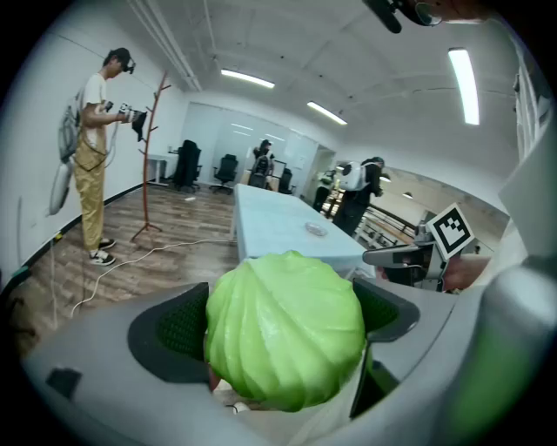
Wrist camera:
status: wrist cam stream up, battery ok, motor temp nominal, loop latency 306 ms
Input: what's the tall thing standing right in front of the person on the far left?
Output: It's a reddish-brown coat rack.
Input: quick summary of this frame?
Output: A gripper holds a green cabbage-like object in a bright room with a white table, office chairs and several people standing around.
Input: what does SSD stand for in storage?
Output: Solid-state drive
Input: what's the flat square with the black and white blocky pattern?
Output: A fiducial marker tag
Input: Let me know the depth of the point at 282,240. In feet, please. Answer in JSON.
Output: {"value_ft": 2.0}
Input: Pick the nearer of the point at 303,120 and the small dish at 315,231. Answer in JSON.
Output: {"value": "small dish at 315,231"}
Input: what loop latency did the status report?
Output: 306 ms
